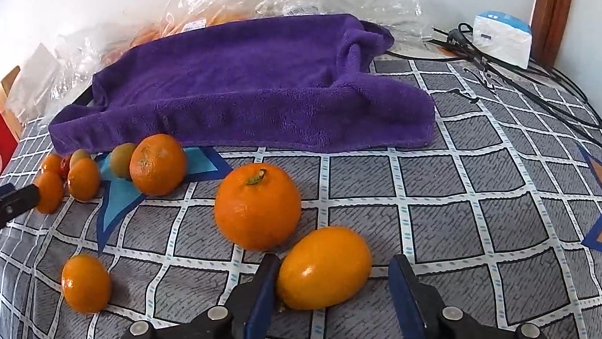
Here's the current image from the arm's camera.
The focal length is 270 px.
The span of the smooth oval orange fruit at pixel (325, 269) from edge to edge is 42 millimeters.
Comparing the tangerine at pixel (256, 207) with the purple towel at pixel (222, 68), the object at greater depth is the purple towel.
